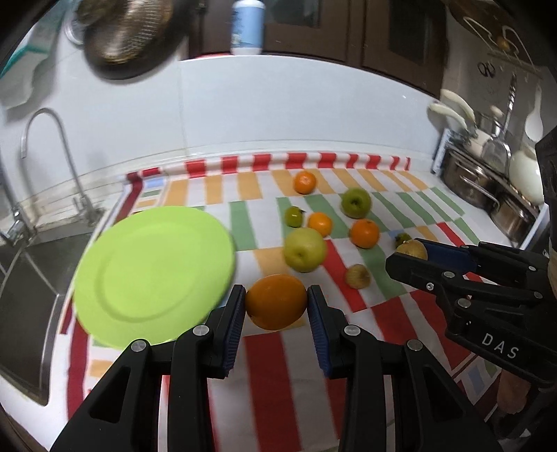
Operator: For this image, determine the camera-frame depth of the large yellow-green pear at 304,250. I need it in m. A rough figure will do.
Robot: 0.22 m
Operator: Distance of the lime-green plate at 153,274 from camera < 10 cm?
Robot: No
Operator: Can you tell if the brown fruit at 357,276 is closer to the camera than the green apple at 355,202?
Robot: Yes
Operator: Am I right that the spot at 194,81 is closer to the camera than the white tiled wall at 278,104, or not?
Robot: Yes
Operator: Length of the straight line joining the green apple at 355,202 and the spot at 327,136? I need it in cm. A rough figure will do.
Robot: 22 cm
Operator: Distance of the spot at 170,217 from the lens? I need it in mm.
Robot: 286 mm
